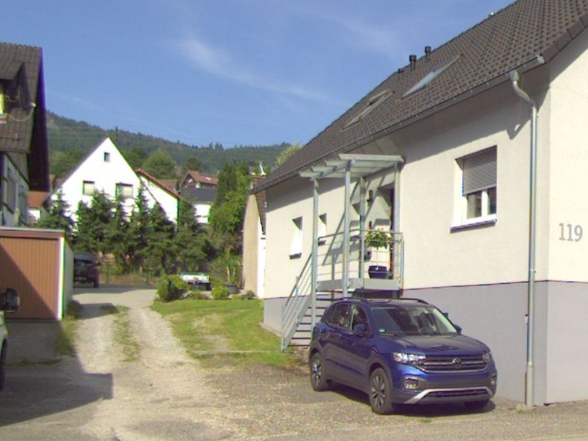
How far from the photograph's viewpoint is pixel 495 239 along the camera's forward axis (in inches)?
461

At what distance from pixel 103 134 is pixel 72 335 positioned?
54.3 metres

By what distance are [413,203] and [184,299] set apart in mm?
15785

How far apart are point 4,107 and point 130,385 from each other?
19278 mm

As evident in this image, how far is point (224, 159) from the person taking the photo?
71.7 meters

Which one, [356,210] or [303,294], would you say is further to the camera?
[303,294]

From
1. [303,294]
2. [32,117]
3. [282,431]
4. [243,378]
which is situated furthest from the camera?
[32,117]

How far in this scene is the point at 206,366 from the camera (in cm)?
1561

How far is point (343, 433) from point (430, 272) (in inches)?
239

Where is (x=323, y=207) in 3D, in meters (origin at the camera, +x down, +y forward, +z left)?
(-0.31, 18.67, -0.78)

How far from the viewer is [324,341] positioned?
39.0ft

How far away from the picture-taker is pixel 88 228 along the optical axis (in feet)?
178

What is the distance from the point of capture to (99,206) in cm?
5469

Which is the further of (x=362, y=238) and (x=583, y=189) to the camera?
(x=362, y=238)

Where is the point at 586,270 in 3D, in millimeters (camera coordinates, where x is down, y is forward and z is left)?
(710, 10951, -4553)

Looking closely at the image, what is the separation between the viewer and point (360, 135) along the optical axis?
1597cm

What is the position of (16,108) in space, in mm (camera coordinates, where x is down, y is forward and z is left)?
(-3722, 29753, 9675)

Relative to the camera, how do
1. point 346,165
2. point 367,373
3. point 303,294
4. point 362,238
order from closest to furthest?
point 367,373
point 362,238
point 346,165
point 303,294

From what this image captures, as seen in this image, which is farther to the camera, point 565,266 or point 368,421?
point 565,266

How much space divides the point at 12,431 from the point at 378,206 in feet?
30.6

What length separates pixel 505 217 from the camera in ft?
37.7

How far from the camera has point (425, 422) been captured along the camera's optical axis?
29.6ft

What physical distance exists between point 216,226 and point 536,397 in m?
47.9
